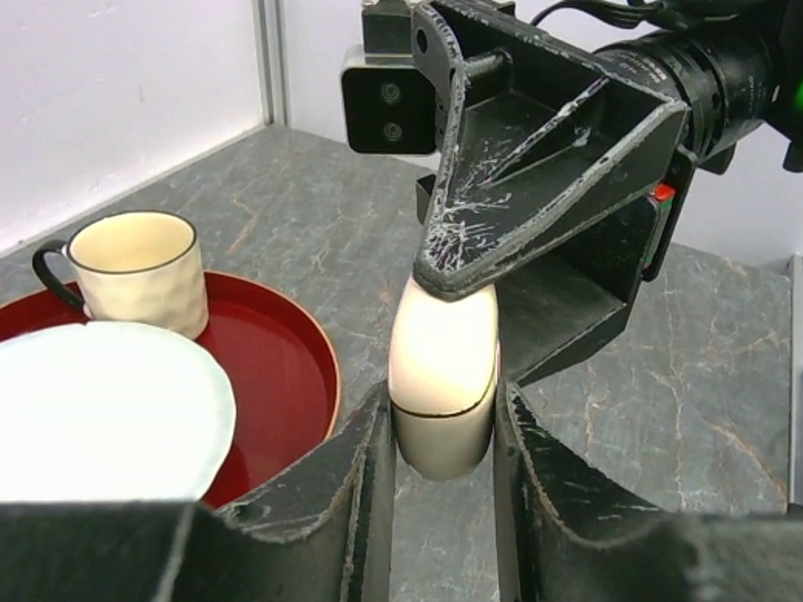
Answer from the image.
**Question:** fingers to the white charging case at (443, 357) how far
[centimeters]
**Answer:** 3.0

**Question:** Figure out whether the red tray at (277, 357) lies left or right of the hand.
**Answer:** left

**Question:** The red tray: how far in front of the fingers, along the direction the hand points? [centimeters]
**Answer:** 21.1

